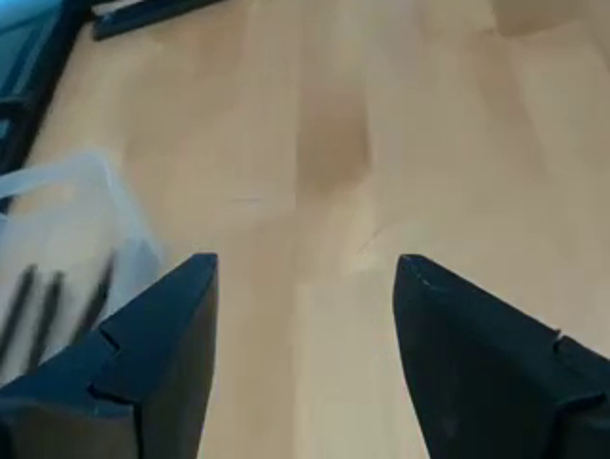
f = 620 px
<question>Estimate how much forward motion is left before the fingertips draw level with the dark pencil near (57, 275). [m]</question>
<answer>0.251</answer>
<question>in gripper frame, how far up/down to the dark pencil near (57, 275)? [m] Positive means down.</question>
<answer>0.138</answer>
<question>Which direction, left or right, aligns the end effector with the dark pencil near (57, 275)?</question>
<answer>left</answer>
